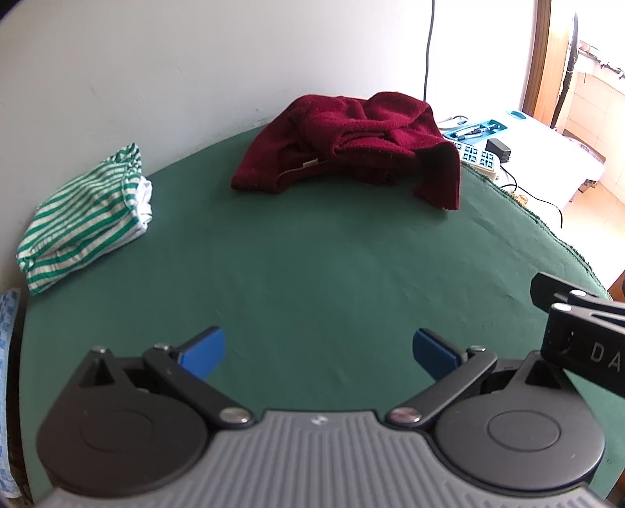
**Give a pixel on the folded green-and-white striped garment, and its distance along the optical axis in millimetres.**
(83, 219), 303 mm

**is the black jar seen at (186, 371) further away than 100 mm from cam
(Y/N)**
No black jar in view.

